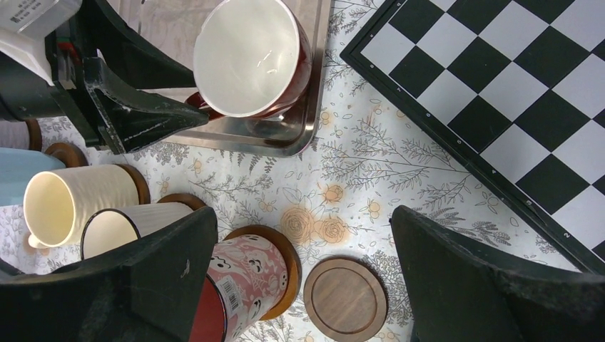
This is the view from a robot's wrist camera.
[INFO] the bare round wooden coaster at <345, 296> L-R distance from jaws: 43 millimeters right
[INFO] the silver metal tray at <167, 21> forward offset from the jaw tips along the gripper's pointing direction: 340 millimeters
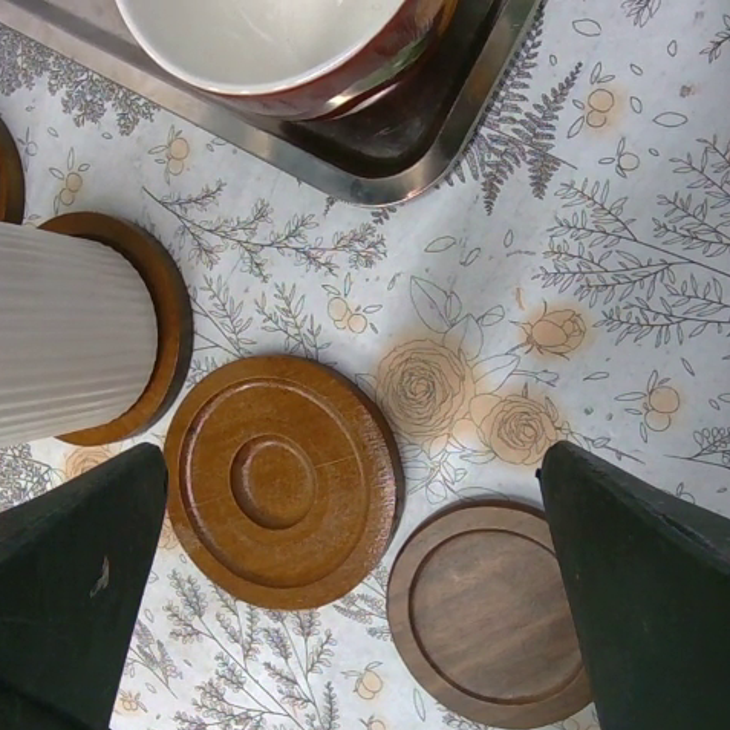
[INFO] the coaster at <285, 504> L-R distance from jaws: 30 millimeters left
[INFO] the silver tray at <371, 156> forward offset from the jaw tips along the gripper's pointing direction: 153 millimeters
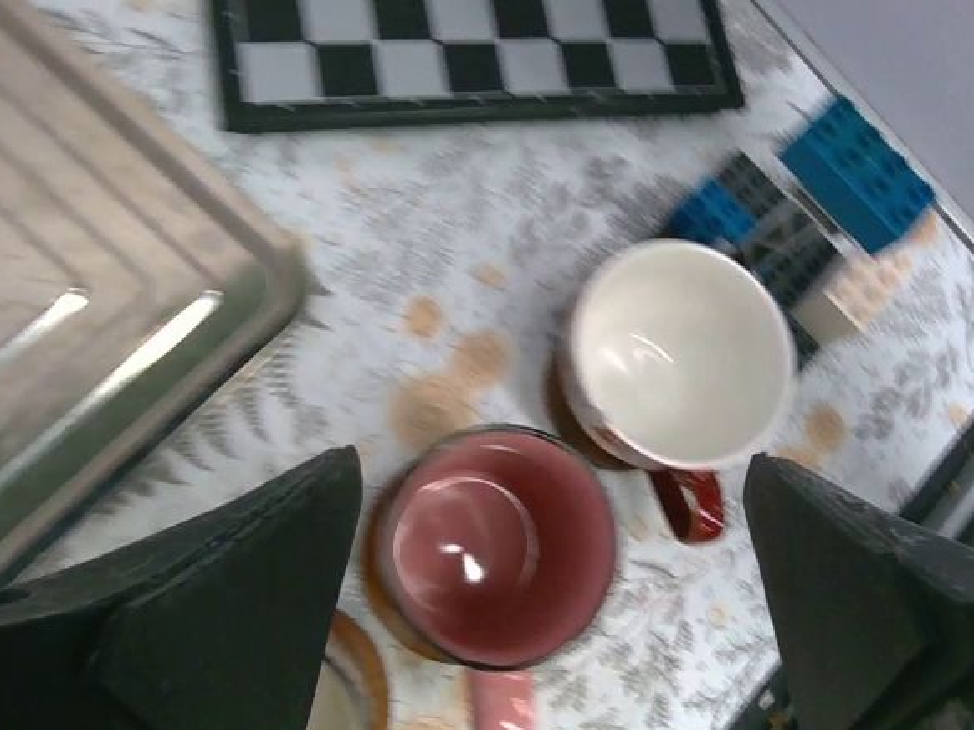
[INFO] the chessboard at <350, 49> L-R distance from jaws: 118 millimeters left
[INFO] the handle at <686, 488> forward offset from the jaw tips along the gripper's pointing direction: 98 millimeters
